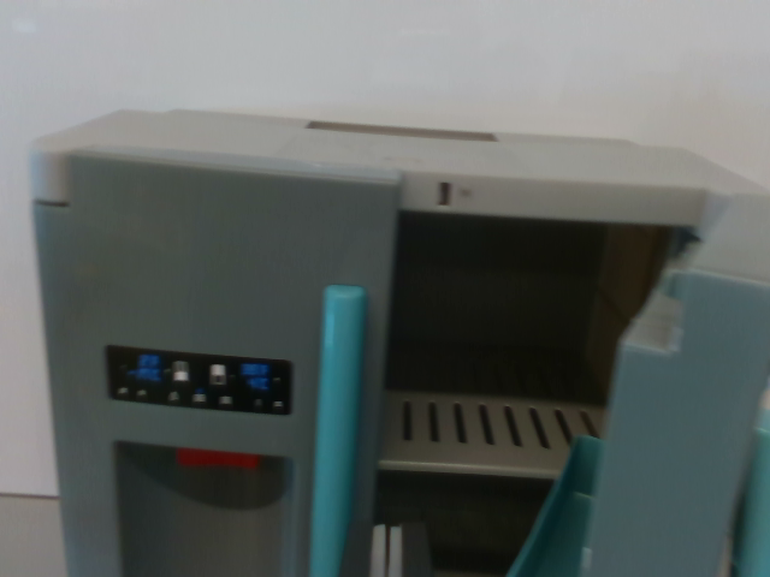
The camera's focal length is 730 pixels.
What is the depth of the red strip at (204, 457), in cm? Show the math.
True span ≈ 4.2 cm
Edges: (175, 456), (258, 461)
Span in the image = √((258 - 175)² + (461 - 456)²) = 83 px
Depth = focal length · true span / span in the image = 730 · 4.2 / 83 = 36.9 cm
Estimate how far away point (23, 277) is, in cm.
54.5
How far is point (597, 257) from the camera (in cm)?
53.9
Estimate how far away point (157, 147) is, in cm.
33.2
